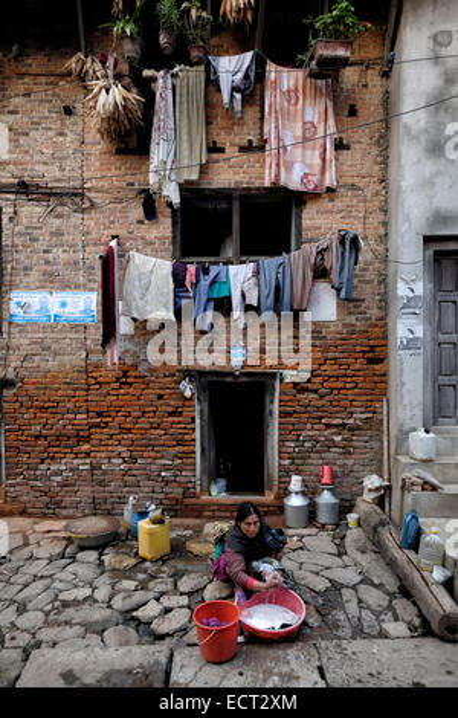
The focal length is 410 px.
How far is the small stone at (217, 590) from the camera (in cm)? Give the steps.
Edges: (202, 593), (232, 593)
Physical size ≈ 34.8 cm
Size in the image = 232 - 202 = 30 px
Distance = focal length * physical size / size in the image = 410 * 34.8 / 30 = 475.6 cm
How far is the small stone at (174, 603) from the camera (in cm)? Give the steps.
Edges: (159, 601), (189, 600)
Physical size ≈ 33.4 cm
Size in the image = sqrt((189 - 159)^2 + (601 - 600)^2) = 30 px
Distance = focal length * physical size / size in the image = 410 * 33.4 / 30 = 456.5 cm
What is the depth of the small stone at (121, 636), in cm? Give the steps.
Edges: (102, 637), (138, 634)
Physical size ≈ 35.0 cm
Size in the image = sqrt((138 - 102)^2 + (637 - 634)^2) = 36 px
Distance = focal length * physical size / size in the image = 410 * 35.0 / 36 = 398.6 cm
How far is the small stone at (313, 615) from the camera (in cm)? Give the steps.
Edges: (312, 605), (312, 628)
Physical size ≈ 23.5 cm
Size in the image = 628 - 605 = 23 px
Distance = focal length * physical size / size in the image = 410 * 23.5 / 23 = 418.9 cm
